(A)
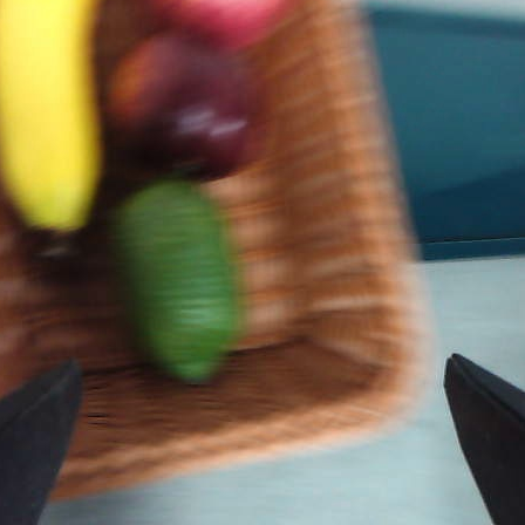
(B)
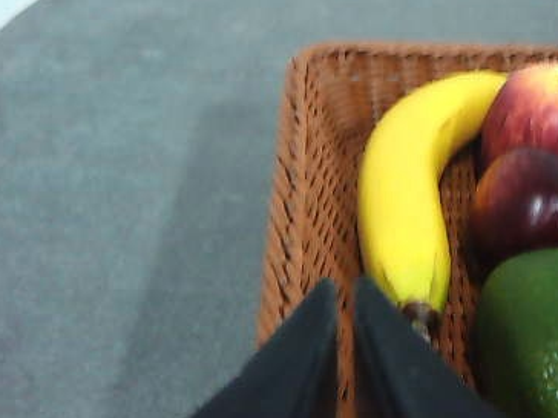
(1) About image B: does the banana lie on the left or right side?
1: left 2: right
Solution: 2: right
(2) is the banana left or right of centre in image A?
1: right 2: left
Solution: 2: left
